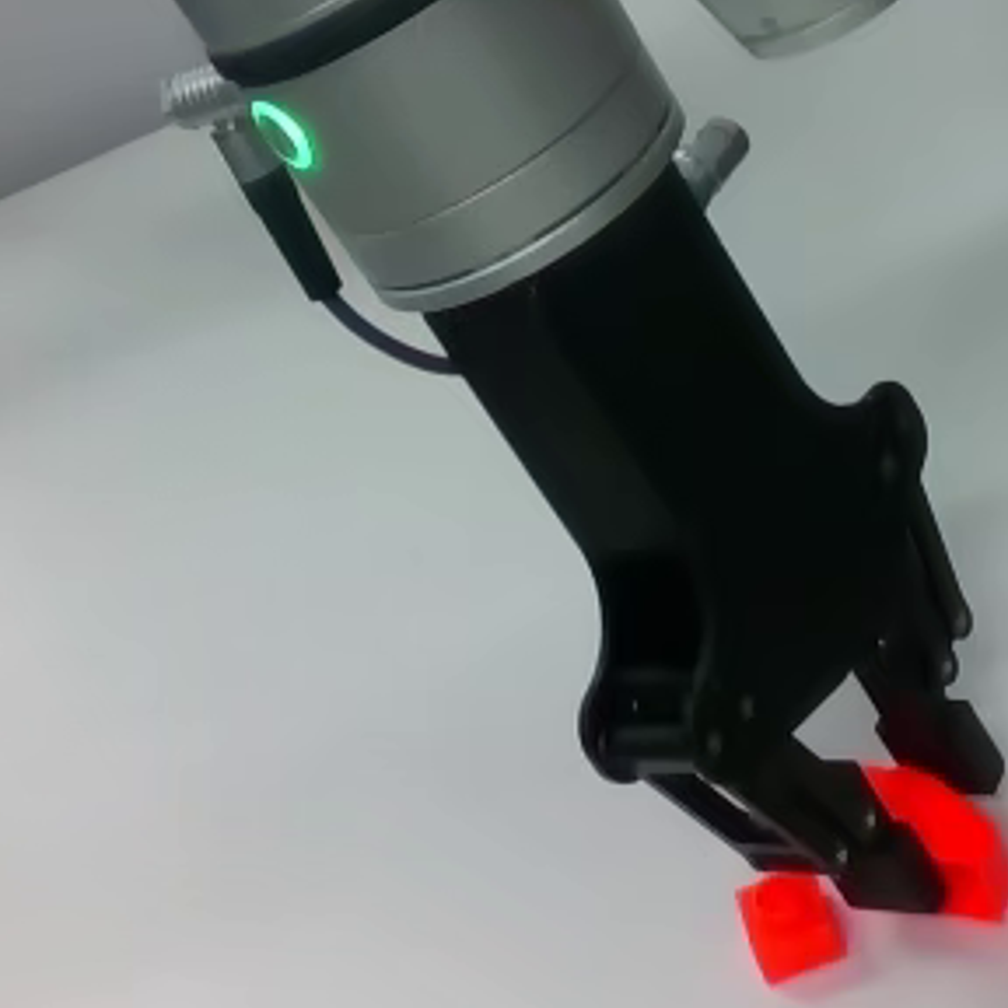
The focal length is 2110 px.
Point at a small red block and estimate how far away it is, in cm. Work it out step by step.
Position in the image: (785, 911)
Endpoints: (773, 876), (809, 971)
Size in the image = √((809 − 773)² + (971 − 876)²) = 102 px
Physical size ≈ 1.8 cm
Depth = focal length × physical size ÷ size in the image = 2110 × 1.8 ÷ 102 = 37.2 cm
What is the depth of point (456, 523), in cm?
53.0
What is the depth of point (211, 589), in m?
0.54
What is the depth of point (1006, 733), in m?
0.42
